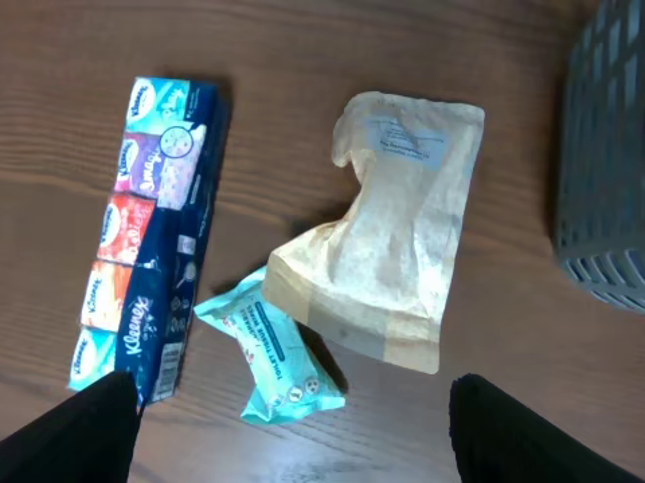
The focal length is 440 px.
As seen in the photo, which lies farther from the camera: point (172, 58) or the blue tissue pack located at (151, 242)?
Point (172, 58).
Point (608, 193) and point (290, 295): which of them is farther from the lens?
Point (290, 295).
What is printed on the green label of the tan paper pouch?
The label on the tan paper pouch is blue rather than green, and its small print is not clearly legible.
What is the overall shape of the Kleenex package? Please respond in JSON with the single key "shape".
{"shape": "elongated rectangular block"}
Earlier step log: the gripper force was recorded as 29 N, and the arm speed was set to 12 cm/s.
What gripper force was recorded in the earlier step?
29 N
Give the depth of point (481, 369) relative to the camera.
Approx. 0.365 metres.
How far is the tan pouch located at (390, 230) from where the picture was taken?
Approx. 0.350 metres.
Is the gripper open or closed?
The gripper is open.
